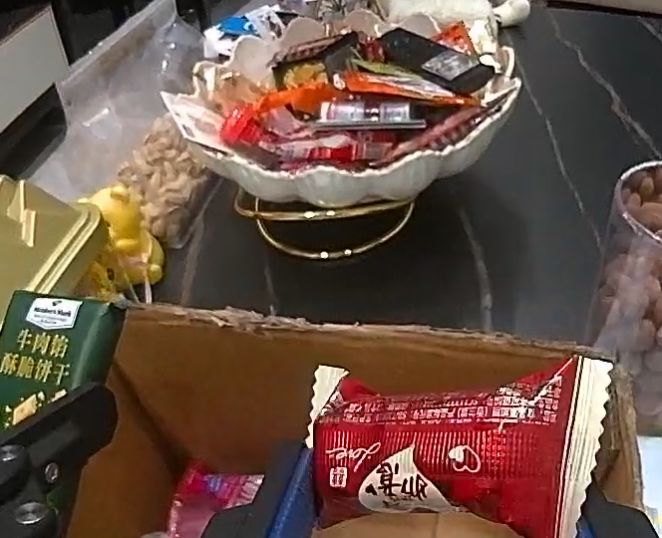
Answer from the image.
Query: Which of the point at [610, 105] and the point at [261, 353] is at the front, depth-wise?
Result: the point at [261, 353]
Query: How far away does the point at [107, 482] sit from the point where this was shot? I need it in cm.
Result: approximately 28.4 cm
Query: Distance of the point at [596, 501] from the lens? I need it in cm.
Result: approximately 8.9 cm
Query: Find the distance between the point at [326, 55] and the camera. I need it in cm.
Result: approximately 54.0 cm
Query: Distance from the point at [261, 353] to the point at [610, 105]? I need it in cm.
Result: approximately 55.8 cm
Query: Would you say the point at [48, 233] is behind the point at [602, 535], depth-wise, from the camera's view? Return a boolean.
Result: true
Query: How much distance lies between the point at [602, 535] and the point at [326, 55], point to point? I need it in cm.
Result: approximately 51.8 cm
